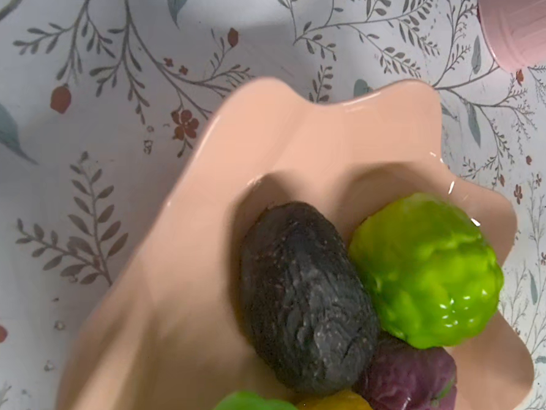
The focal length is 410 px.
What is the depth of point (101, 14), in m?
0.167
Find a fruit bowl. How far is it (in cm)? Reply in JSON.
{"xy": [164, 354], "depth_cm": 15.2}
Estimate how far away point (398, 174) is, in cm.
22.7
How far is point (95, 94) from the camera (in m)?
0.165
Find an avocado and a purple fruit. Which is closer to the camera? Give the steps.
Avocado: pixel (311, 318), depth ≈ 16.5 cm
Purple fruit: pixel (404, 385), depth ≈ 19.6 cm
Comparison: 16.5 < 19.6
Closer to the camera: avocado
